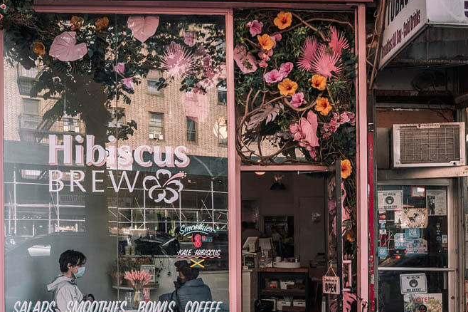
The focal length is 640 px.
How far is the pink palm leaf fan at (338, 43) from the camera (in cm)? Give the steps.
Edge pixels: (335, 28), (336, 57)
Real size ≈ 30.9 cm
Size in pixels = sqrt((336 - 335)^2 + (57 - 28)^2) = 29 px
Distance from the camera = focal length * real size / size in pixels = 640 * 30.9 / 29 = 681.9 cm
